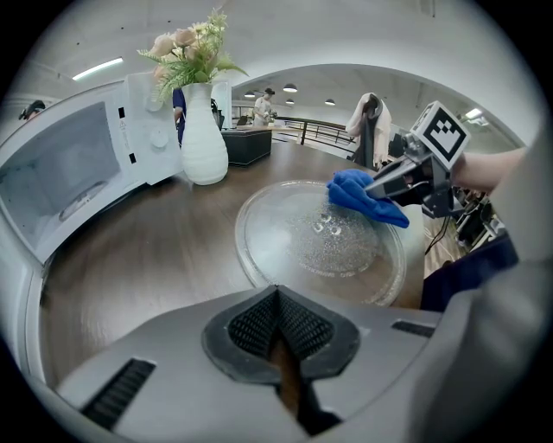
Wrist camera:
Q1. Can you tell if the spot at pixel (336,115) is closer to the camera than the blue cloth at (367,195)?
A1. no

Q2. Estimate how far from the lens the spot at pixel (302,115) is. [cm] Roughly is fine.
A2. Maybe 402 centimeters.

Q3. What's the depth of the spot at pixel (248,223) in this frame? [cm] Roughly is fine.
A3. It's roughly 18 centimeters from the lens.

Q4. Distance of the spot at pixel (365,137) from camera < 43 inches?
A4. yes

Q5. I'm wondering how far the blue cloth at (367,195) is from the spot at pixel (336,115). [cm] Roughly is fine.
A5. It's about 517 centimeters.

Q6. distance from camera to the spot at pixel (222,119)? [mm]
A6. Depth: 2880 millimeters.

